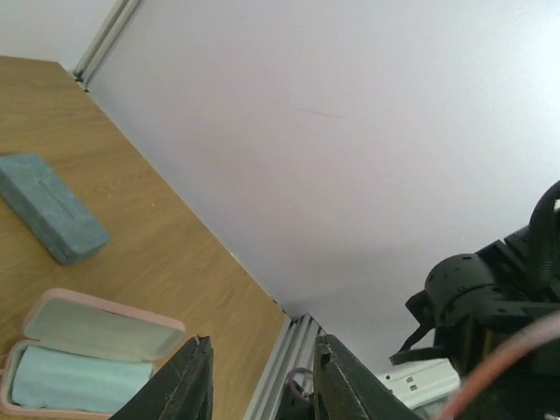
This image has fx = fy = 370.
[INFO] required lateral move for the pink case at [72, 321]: left
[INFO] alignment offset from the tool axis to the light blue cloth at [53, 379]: 212mm left / 227mm down
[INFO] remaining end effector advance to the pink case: 221mm
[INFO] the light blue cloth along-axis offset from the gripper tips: 195mm
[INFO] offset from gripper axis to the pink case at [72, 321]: 193mm left / 174mm down
